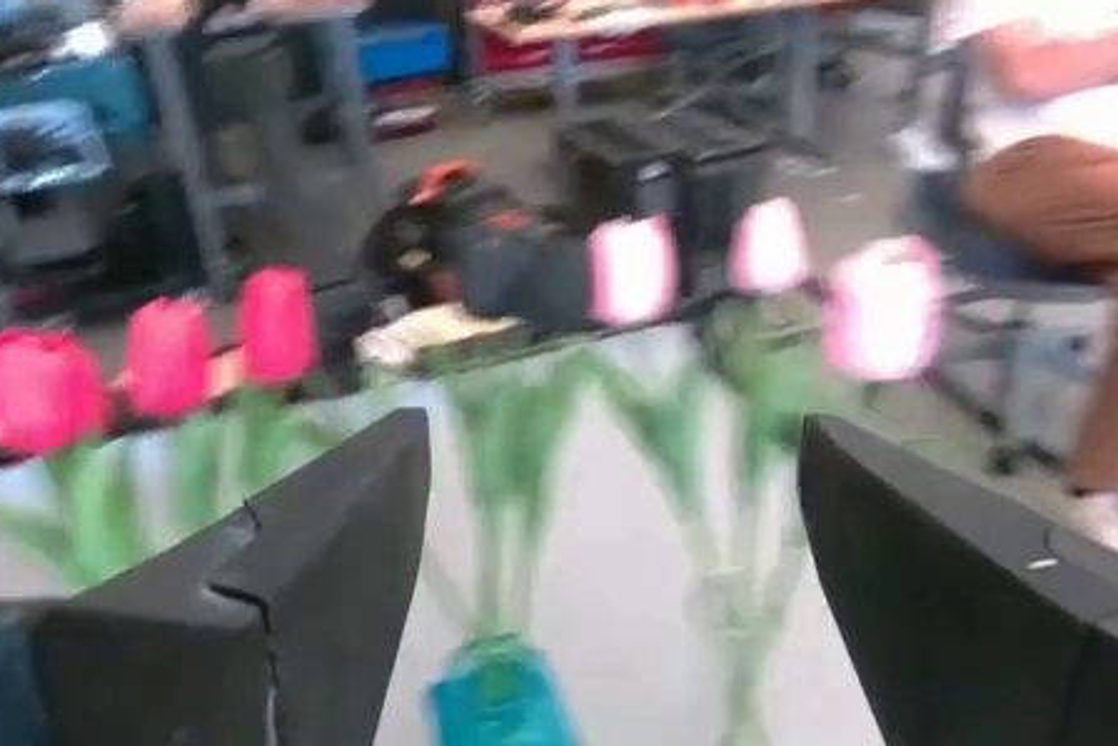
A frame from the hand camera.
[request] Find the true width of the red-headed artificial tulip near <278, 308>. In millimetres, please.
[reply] Approximately 33 millimetres
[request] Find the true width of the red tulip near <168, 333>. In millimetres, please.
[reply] Approximately 33 millimetres
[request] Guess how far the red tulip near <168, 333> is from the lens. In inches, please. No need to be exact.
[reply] Approximately 13 inches
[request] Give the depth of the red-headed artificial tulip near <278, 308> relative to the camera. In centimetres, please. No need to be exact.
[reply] Approximately 36 centimetres
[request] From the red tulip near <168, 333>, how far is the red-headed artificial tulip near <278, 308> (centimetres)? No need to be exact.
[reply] Approximately 5 centimetres
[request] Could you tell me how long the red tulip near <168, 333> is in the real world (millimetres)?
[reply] Approximately 47 millimetres
